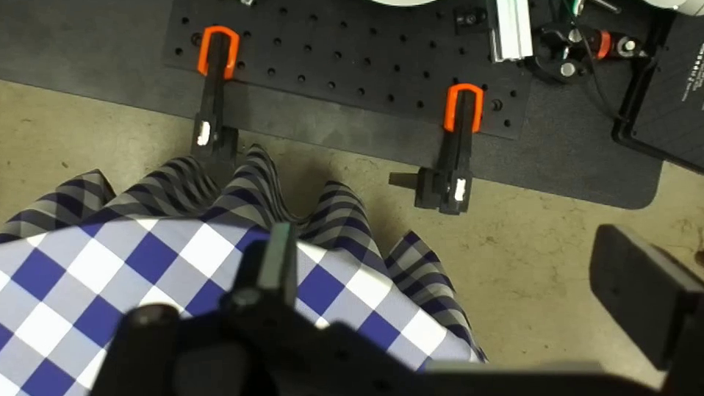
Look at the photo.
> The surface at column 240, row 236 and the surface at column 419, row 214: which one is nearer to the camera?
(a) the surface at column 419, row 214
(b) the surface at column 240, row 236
b
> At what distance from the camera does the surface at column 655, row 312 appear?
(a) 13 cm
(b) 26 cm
a
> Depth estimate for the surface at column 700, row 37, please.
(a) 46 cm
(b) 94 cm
a
